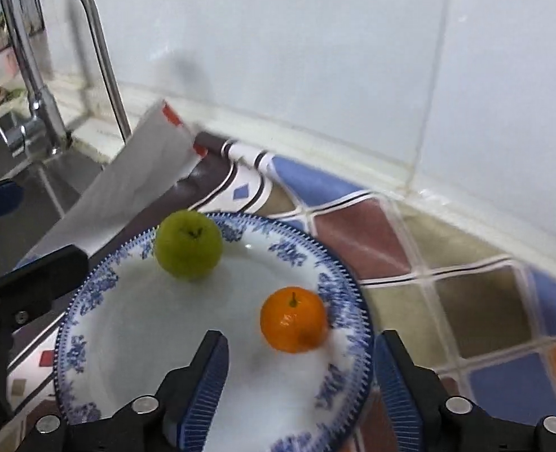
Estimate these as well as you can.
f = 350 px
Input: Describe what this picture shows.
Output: A green fruit and a small orange one sit on a white plate with a blue patterned rim, on a multicoloured tiled-looking counter beside a sink, with dark gripper parts at the edges of the view.
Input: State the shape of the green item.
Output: It is roughly round, like a ball.
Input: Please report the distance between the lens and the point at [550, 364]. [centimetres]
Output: about 17.8 centimetres
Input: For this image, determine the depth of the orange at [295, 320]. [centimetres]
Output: about 19.2 centimetres
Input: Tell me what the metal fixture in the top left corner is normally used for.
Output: It looks like a tap, which is normally used for running water into a sink.
